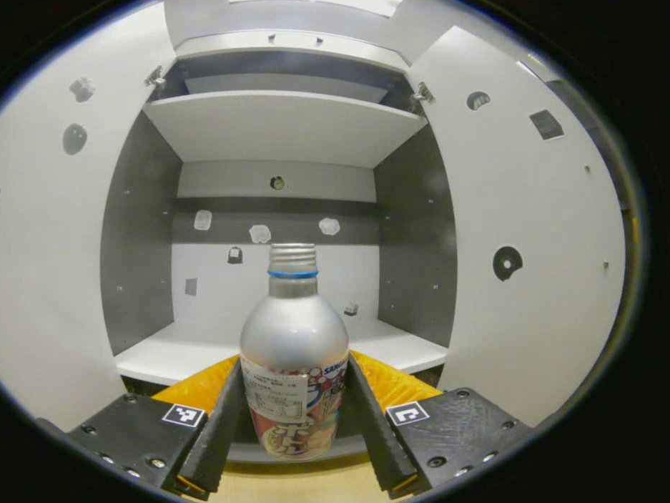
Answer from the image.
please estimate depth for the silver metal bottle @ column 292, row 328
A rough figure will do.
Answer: By my estimate, the silver metal bottle @ column 292, row 328 is 9 centimetres from the camera.
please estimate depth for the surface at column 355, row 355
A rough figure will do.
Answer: By my estimate, the surface at column 355, row 355 is 13 centimetres from the camera.
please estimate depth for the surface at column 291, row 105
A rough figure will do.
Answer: By my estimate, the surface at column 291, row 105 is 30 centimetres from the camera.
